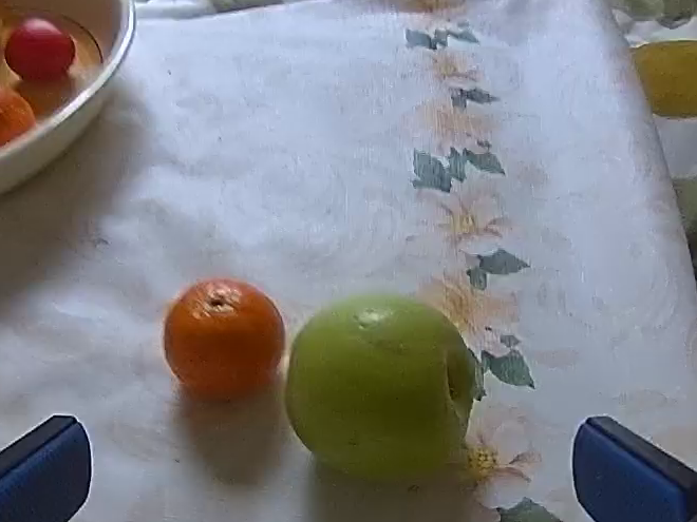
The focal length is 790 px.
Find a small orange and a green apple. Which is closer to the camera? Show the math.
Small orange: at (223, 337), depth ≈ 22.4 cm
Green apple: at (380, 383), depth ≈ 19.5 cm
Depths: 19.5 < 22.4
Answer: green apple
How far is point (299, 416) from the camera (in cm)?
20.7
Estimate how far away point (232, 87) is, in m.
0.35
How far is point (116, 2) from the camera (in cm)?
34.3
